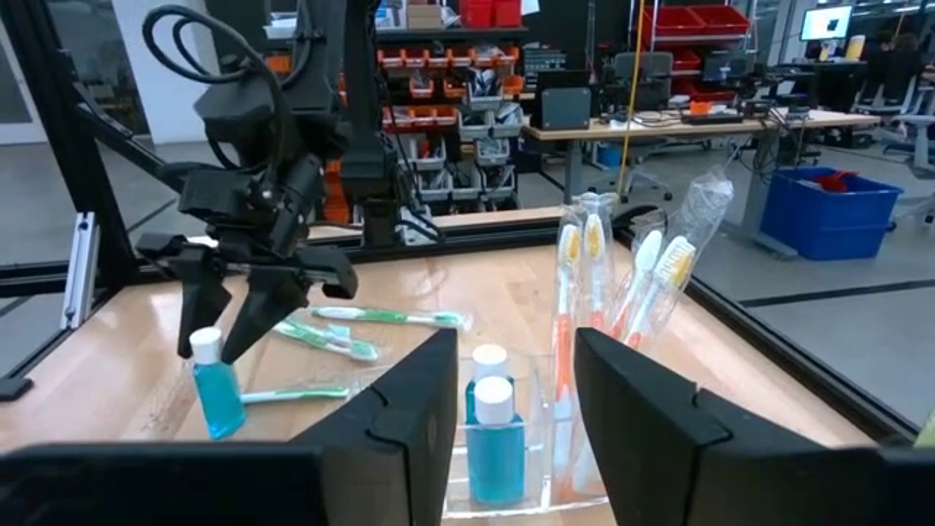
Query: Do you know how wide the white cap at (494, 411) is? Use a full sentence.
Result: The estimated width of the white cap at (494, 411) is 2.3 centimetres.
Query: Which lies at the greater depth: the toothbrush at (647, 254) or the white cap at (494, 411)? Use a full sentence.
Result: When the toothbrush at (647, 254) and the white cap at (494, 411) are compared by camera distance, the farther is the toothbrush.
